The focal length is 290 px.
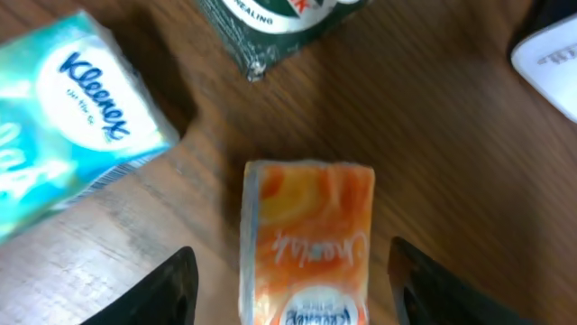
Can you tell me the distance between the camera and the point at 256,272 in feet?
0.355

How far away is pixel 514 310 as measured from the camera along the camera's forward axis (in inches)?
7.25

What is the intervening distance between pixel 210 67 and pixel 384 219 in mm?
117

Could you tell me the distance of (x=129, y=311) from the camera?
0.198ft

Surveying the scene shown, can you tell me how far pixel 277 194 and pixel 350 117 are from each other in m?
0.063

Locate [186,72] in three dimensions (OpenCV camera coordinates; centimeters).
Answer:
(-4.4, -3.9, 12.9)

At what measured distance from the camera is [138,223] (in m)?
0.127

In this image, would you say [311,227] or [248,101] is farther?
[248,101]

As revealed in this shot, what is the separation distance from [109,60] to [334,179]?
8.9 cm

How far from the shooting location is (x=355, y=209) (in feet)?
0.389

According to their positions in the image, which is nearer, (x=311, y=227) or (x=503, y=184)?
(x=311, y=227)

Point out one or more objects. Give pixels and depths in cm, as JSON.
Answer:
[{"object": "teal tissue pack", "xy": [67, 117], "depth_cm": 9.1}, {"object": "green box", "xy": [280, 22], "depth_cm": 11.4}]

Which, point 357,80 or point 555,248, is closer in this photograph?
point 357,80

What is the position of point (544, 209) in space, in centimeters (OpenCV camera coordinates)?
(16.7, 3.1, 18.6)

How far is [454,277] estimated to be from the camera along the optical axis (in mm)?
67

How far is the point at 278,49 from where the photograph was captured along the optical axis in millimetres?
115

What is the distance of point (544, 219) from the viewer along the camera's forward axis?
187mm

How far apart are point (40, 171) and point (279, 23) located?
0.317ft
